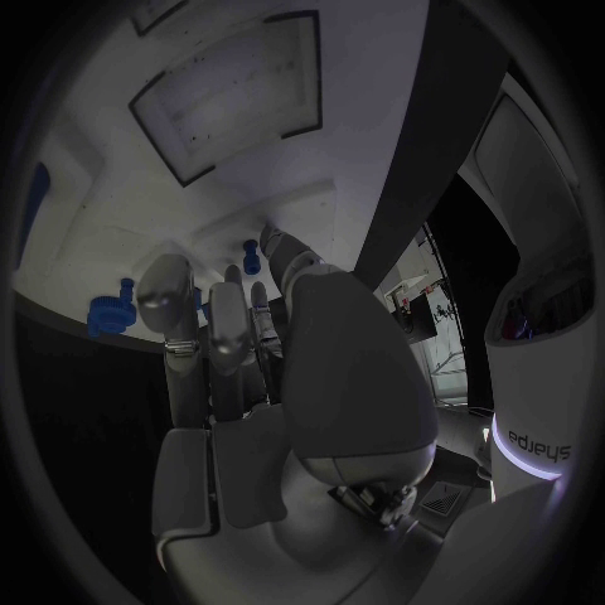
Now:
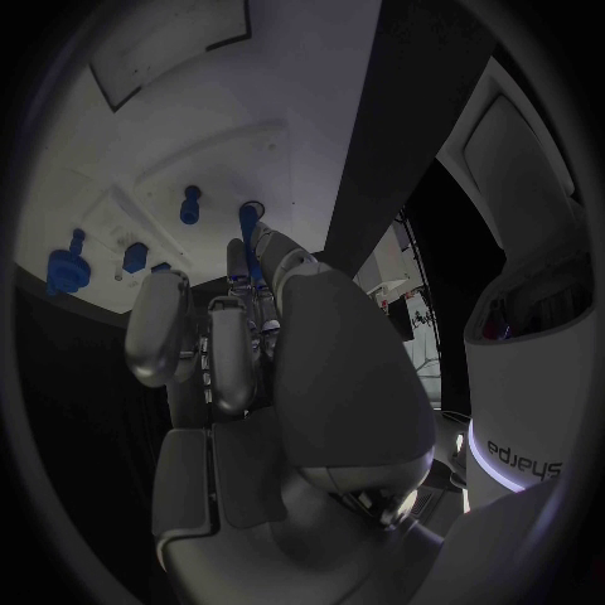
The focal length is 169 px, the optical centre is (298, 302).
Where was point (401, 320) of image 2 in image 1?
[423, 317]
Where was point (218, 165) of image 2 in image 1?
[275, 222]
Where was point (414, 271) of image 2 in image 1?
[432, 265]
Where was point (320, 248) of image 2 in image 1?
[351, 269]
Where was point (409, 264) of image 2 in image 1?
[427, 258]
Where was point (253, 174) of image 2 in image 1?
[304, 225]
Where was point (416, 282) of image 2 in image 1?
[435, 276]
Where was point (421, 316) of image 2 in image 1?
[443, 310]
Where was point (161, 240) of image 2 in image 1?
[214, 282]
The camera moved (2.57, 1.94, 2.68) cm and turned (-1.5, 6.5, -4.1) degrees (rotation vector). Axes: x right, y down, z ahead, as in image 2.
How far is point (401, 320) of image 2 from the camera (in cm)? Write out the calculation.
Match in image 1: (423, 317)
Lens distortion: too large to triangulate
Depth ≈ 149.9 cm
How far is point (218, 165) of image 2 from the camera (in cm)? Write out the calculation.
Match in image 1: (275, 222)
Lens distortion: too large to triangulate
Depth ≈ 9.1 cm
